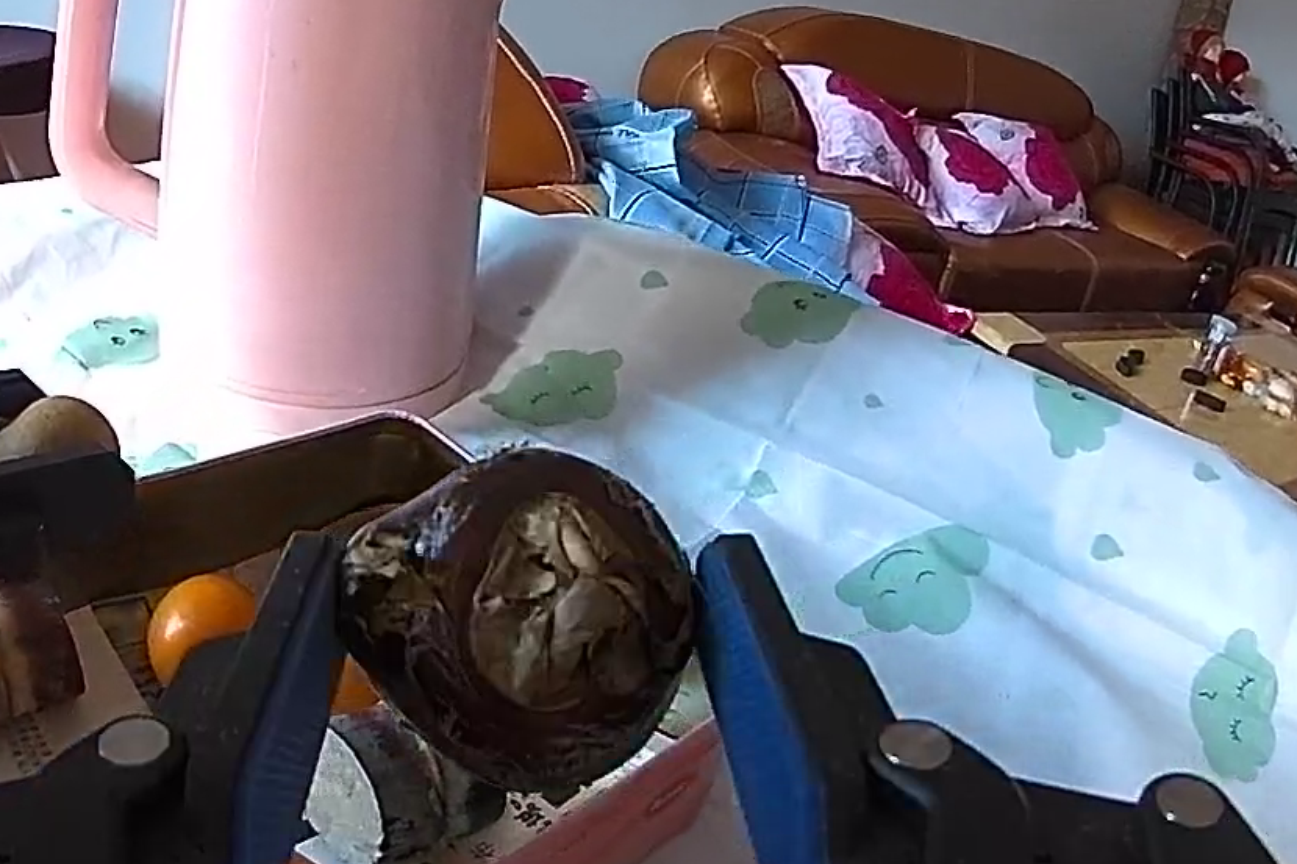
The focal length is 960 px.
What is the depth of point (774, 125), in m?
2.426
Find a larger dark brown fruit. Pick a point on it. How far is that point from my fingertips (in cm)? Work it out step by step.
Where the fingertips would meet: at (525, 574), depth ≈ 12.9 cm
Larger dark brown fruit: at (518, 605), depth ≈ 10.5 cm
Ahead = object depth − fingertip depth = 10.5 − 12.9 = -2.4 cm
Right of the fingertips ≈ -0.1 cm
Down from the fingertips ≈ -0.3 cm
Distance = √(ahead² + right² + down²) = √((-2.4)² + (-0.1)² + (-0.3)²) = 2.4 cm
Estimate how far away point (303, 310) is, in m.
0.355
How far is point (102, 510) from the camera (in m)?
0.153
